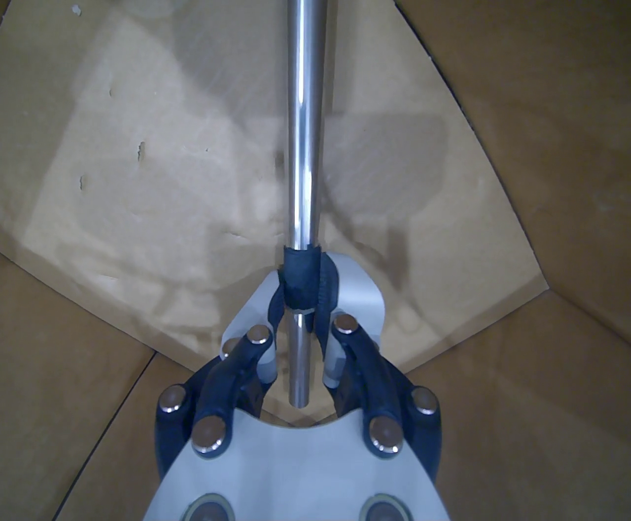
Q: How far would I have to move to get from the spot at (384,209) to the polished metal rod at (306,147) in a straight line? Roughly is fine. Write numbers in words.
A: Five centimetres
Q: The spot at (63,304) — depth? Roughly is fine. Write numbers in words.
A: Fourteen centimetres
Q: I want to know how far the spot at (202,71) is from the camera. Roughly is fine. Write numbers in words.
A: Nine centimetres
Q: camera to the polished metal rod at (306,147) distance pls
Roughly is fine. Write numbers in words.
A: Nine centimetres
